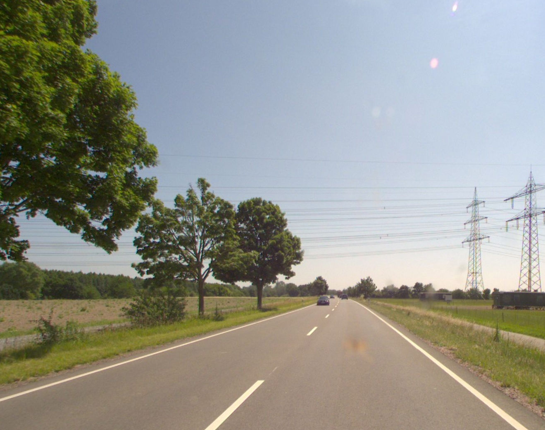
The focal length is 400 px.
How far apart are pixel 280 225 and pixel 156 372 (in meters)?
33.9

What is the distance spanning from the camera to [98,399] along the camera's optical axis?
239 inches

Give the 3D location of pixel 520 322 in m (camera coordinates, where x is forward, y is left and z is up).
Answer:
(30.65, -21.42, -8.88)

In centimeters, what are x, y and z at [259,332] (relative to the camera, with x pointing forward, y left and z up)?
(1607, 51, -470)

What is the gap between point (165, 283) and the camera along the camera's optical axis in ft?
82.2

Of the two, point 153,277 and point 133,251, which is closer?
point 133,251

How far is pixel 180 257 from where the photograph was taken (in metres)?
25.4

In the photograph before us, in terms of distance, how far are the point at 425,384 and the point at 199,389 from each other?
3675 millimetres

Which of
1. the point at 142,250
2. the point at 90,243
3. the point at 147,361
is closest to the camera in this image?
the point at 147,361

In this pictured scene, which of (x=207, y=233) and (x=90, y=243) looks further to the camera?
(x=207, y=233)

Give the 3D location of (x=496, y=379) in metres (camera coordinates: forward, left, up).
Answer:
(6.18, -3.98, -2.83)

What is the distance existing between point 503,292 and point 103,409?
3117 inches

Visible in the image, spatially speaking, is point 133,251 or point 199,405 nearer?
point 199,405

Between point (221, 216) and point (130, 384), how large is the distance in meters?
17.6

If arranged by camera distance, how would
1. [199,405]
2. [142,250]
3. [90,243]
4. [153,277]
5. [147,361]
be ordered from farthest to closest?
1. [153,277]
2. [142,250]
3. [90,243]
4. [147,361]
5. [199,405]

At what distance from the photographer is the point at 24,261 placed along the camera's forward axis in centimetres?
1445

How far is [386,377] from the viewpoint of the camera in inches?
260

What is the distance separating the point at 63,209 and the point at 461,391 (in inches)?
473

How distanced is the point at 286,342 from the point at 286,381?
5.93m

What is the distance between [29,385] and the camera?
7.36 m

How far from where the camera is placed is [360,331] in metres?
15.1

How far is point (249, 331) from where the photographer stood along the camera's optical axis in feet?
55.2

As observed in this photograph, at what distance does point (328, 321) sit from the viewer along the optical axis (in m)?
21.8
